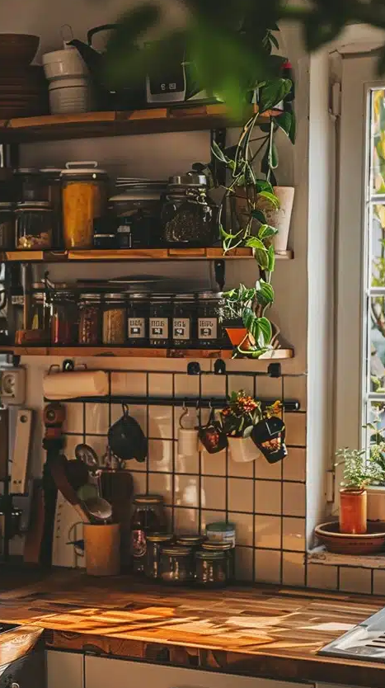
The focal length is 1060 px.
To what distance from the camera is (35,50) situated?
2838 mm

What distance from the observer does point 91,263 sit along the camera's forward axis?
2954mm

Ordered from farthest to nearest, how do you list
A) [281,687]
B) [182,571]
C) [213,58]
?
[182,571] → [281,687] → [213,58]

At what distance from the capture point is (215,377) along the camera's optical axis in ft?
9.24

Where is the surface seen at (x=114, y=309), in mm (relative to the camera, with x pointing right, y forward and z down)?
(-202, 2726, -88)

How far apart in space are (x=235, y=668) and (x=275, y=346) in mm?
881

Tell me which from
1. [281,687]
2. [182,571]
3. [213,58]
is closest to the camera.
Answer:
[213,58]

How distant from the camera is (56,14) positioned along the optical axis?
2.95 metres

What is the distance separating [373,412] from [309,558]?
432mm

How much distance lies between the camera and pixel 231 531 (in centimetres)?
275

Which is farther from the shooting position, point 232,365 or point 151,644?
point 232,365

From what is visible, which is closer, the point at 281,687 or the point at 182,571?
the point at 281,687

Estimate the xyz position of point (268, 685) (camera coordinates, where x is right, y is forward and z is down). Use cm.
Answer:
(15, 213, 69)

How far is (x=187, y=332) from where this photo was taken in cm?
265

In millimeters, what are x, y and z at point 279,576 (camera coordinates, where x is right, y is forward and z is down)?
(225, 2752, 604)

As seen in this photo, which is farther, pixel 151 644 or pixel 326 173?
pixel 326 173

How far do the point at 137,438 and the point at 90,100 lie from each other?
0.90 meters

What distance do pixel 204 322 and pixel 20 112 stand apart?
30.1 inches

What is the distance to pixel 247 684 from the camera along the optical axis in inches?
84.4

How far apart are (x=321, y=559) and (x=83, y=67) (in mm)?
1413

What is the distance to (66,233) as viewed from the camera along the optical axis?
2767mm

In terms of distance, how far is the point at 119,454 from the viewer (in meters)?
2.87

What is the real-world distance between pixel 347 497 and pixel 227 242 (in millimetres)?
729
